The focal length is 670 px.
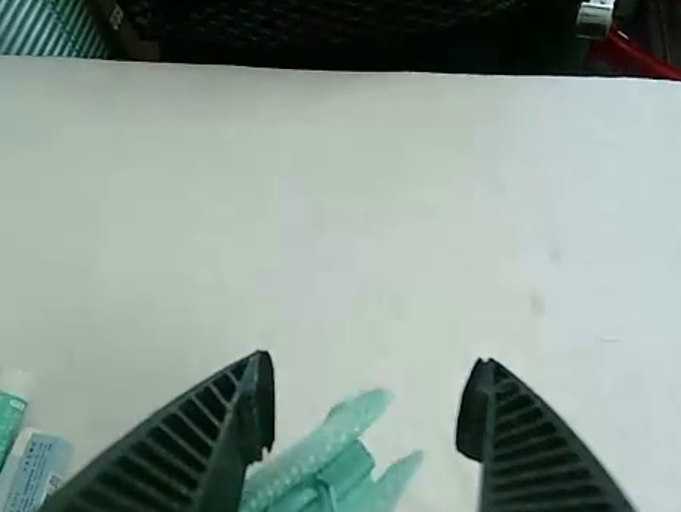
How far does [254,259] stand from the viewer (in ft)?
1.215

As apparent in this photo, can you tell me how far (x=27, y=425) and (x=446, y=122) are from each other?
282mm

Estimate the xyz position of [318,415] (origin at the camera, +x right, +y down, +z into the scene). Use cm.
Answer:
(-1.1, 7.7, 32.5)

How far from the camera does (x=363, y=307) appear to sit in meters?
0.352

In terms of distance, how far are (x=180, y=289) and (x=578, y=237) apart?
21.4cm

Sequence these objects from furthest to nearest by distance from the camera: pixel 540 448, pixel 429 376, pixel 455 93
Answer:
pixel 455 93 > pixel 429 376 > pixel 540 448

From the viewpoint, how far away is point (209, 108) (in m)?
0.424

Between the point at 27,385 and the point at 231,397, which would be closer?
the point at 231,397

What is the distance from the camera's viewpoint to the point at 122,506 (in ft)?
0.302

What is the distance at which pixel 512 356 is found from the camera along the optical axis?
0.333 metres

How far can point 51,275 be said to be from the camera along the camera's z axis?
37.5 cm

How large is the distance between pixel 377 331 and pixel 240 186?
121 millimetres

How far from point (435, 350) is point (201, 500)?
0.250 m

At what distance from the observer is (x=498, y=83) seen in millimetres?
415

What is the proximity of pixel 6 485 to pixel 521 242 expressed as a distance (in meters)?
0.280

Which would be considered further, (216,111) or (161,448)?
(216,111)

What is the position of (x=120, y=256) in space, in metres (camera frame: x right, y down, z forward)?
(-0.124, 0.000, 0.378)

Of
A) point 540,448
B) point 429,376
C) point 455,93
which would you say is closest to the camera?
point 540,448

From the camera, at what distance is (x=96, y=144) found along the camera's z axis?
417 mm

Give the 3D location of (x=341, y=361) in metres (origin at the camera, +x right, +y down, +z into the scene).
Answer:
(0.000, 0.053, 0.338)

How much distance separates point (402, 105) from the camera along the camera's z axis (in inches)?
16.27

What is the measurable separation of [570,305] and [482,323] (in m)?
0.045

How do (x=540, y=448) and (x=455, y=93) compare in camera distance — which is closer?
(x=540, y=448)
